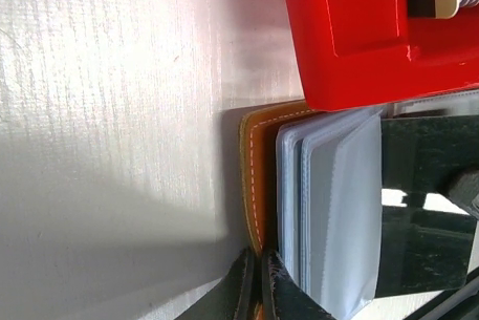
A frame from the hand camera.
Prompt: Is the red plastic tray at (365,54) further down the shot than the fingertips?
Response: nope

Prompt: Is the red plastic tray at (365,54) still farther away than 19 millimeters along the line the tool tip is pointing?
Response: nope

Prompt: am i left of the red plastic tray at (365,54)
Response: yep

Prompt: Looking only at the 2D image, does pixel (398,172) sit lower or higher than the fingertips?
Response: higher

